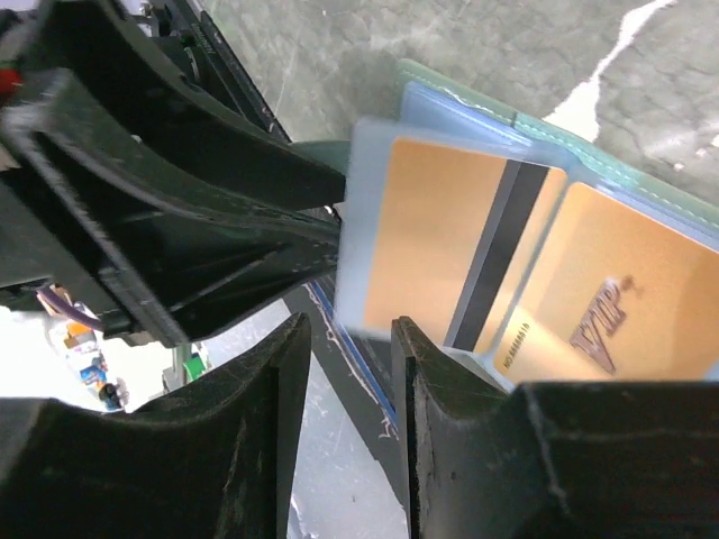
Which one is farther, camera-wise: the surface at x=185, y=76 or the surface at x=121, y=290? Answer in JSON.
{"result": "surface at x=185, y=76"}
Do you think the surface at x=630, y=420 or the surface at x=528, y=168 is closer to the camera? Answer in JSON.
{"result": "surface at x=630, y=420"}
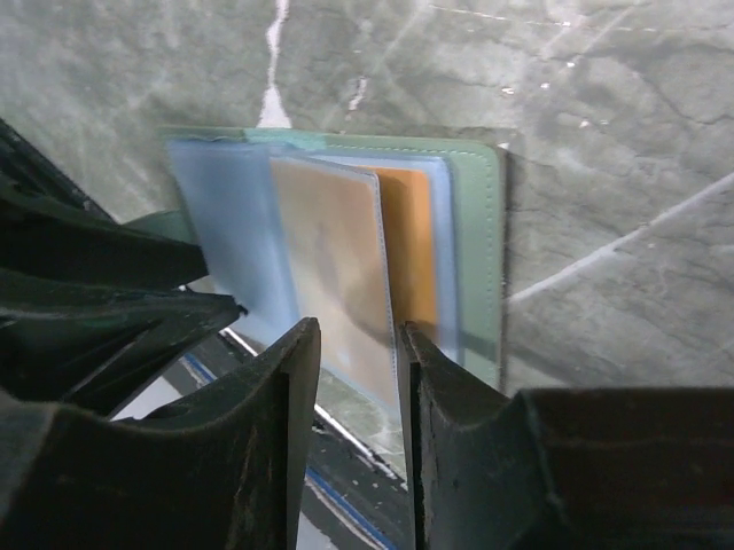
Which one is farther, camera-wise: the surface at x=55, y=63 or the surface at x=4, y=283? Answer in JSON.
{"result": "surface at x=55, y=63"}
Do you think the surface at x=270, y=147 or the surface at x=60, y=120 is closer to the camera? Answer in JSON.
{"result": "surface at x=270, y=147"}
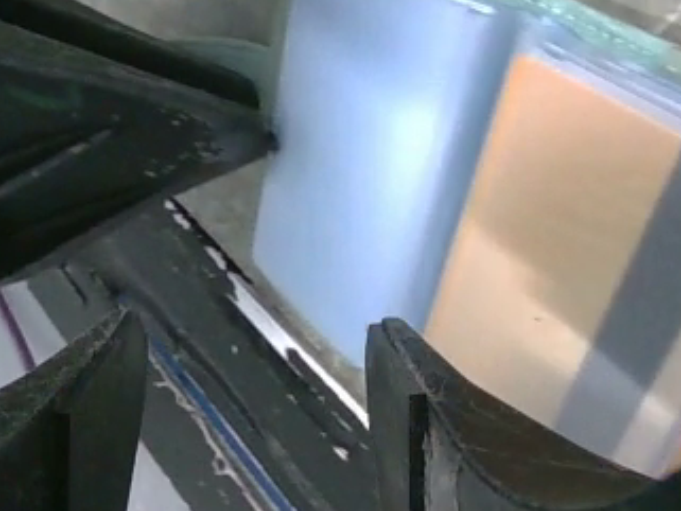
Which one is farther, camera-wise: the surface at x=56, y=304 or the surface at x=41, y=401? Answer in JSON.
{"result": "surface at x=56, y=304"}
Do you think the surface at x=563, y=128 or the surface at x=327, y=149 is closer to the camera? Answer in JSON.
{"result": "surface at x=563, y=128"}
